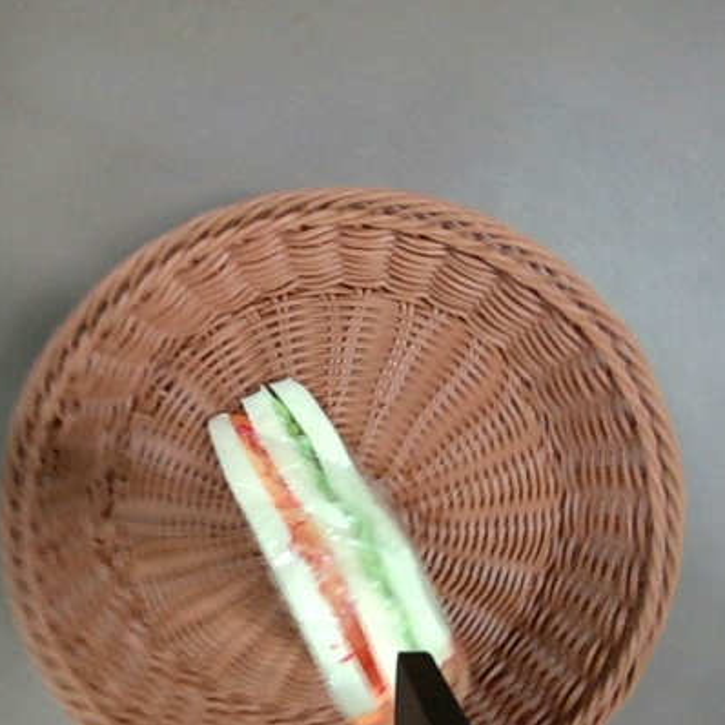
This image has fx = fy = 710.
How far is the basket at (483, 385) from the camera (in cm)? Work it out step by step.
Physical size: about 28.9 cm
Opposite edges: (20, 628), (655, 381)
Size in pixels = sqrt((655 - 20)^2 + (628 - 381)^2) = 681 px
Distance from the camera = focal length * physical size / size in pixels = 710 * 28.9 / 681 = 30.1 cm
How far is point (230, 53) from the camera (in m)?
0.31
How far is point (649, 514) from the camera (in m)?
0.30
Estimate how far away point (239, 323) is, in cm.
32.6
